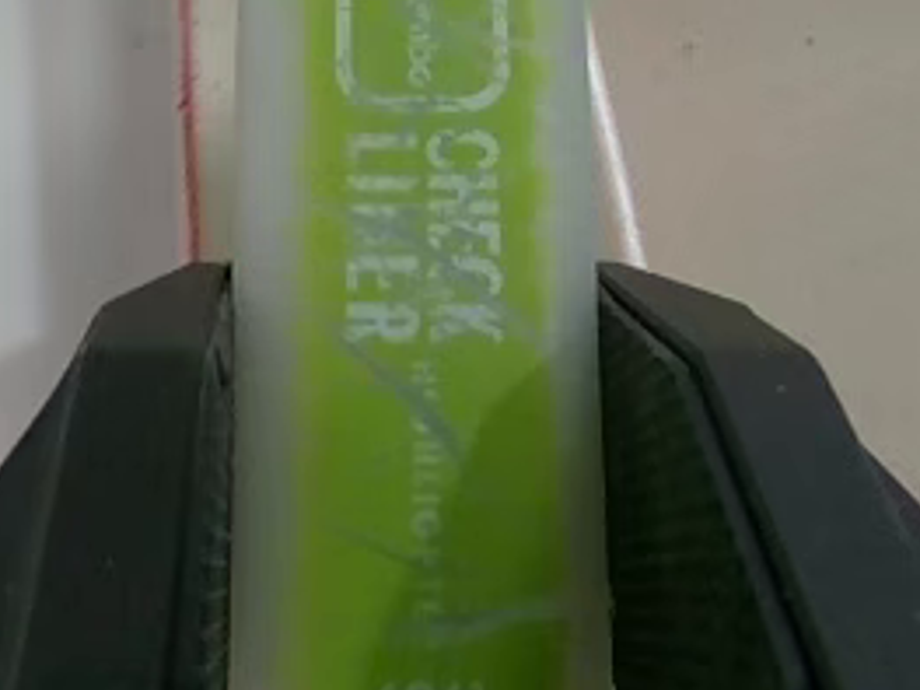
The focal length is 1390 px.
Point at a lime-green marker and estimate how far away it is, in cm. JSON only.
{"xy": [418, 362], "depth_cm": 8.4}
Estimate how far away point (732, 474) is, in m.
0.07
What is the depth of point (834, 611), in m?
0.06
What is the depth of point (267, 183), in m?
0.09
